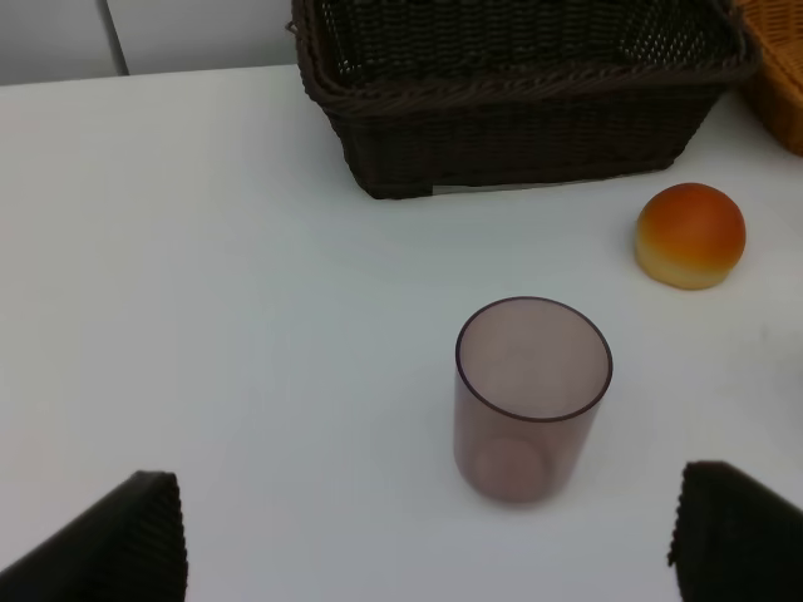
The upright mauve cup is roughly 64 mm across.
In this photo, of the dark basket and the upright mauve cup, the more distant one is the dark basket.
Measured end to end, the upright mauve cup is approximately 103 mm.
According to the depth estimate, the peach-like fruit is 457 mm from the camera.
